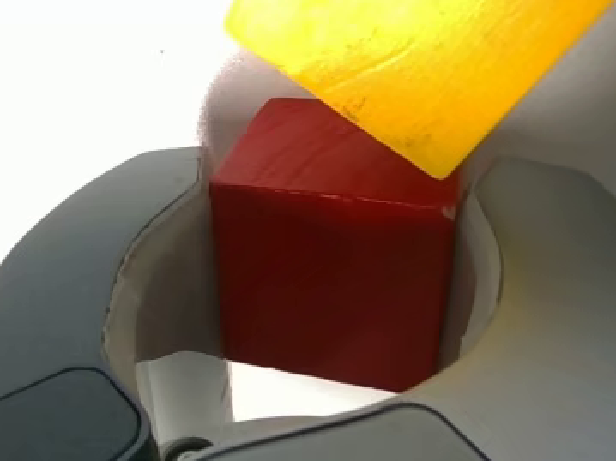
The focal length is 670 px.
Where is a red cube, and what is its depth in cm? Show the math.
Location: (332, 232)
Edge pixels: (213, 224), (451, 260)
Apparent size = sqrt((451 - 213)^2 + (260 - 224)^2) = 241 px
Physical size: about 3.8 cm
Distance = focal length * physical size / apparent size = 670 * 3.8 / 241 = 10.6 cm
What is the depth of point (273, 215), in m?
0.108
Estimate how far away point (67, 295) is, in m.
0.085
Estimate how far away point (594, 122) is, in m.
0.124
